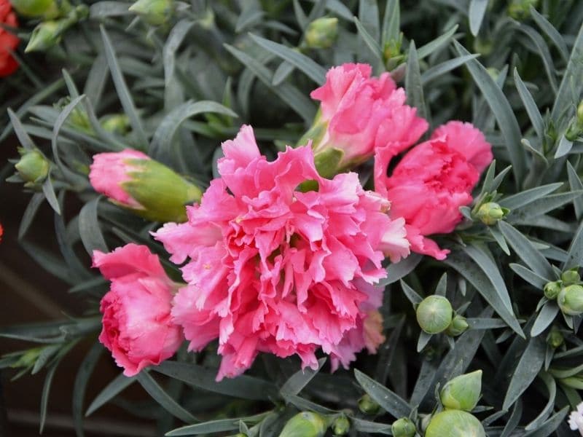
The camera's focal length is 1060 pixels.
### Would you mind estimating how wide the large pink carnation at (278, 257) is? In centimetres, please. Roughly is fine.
~5 cm.

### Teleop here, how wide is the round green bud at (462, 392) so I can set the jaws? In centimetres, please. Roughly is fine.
~1 cm.

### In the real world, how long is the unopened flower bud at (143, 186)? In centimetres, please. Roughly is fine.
~3 cm.

